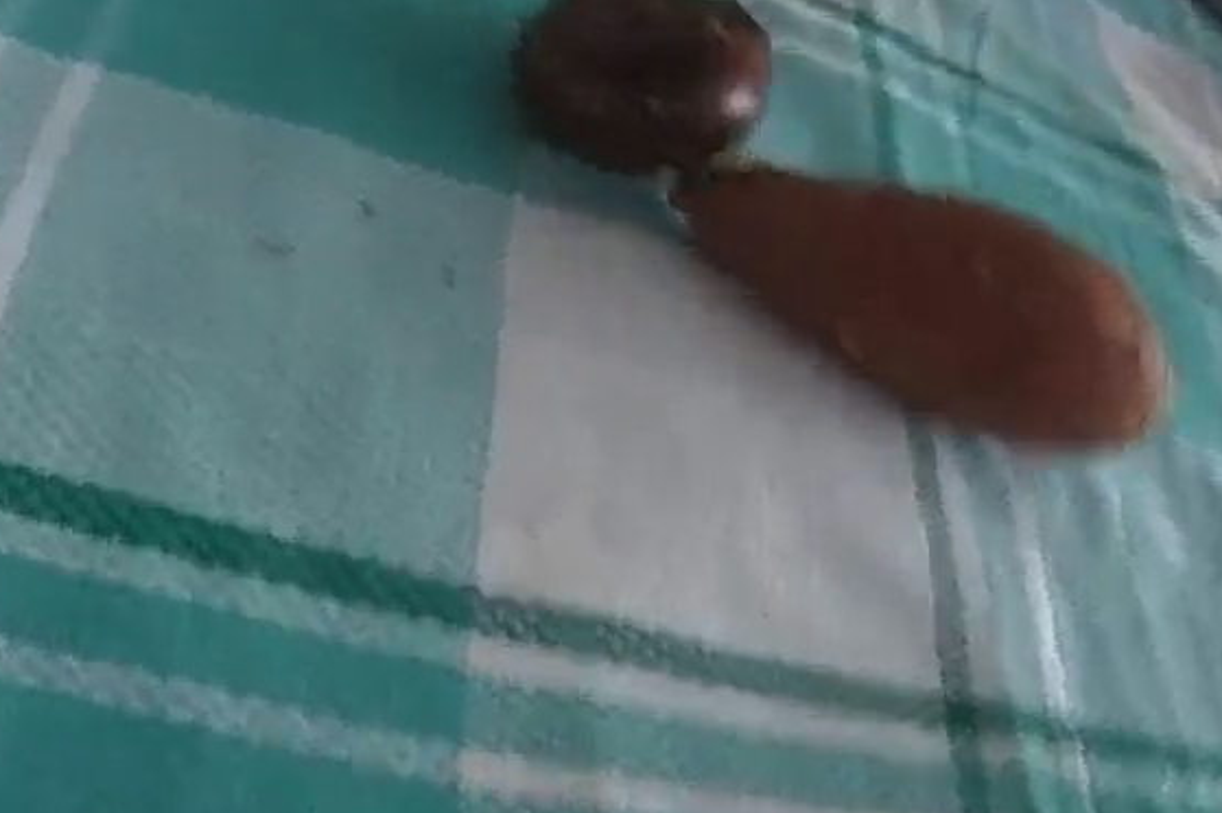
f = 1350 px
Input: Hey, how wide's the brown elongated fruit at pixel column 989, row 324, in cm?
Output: ~3.6cm.
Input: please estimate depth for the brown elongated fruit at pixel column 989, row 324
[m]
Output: ~0.223m.
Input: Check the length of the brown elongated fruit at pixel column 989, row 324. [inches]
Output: ~3.6in.
